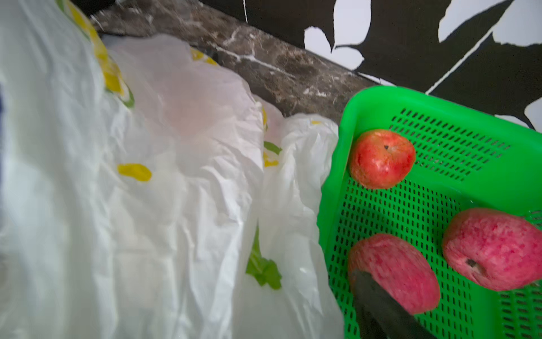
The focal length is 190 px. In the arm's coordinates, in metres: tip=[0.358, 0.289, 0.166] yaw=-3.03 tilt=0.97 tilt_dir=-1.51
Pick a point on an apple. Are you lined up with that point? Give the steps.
Apple: pixel (392, 270)
Spot straight below the gripper: (265, 286)
Offset right in the picture ≈ 0.108 m
Offset up in the picture ≈ 0.012 m
Picture right, in the arm's axes = (cos(yaw), sin(yaw)) = (cos(-3.03), sin(-3.03)) = (-0.994, -0.111)
Picture up, in the arm's axes = (-sin(yaw), cos(yaw)) = (0.111, -0.994)
Move = offset right × picture right + offset up × picture up = 0.108 × (-0.994, -0.111) + 0.012 × (0.111, -0.994) = (-0.106, -0.024) m
Target = tip + move = (0.358, 0.289) + (-0.106, -0.024) = (0.252, 0.265) m
Distance to move = √((-0.106)² + (-0.024)²) = 0.109 m
Lined up (within 0.02 m)? 0.109 ≥ 0.02, so no
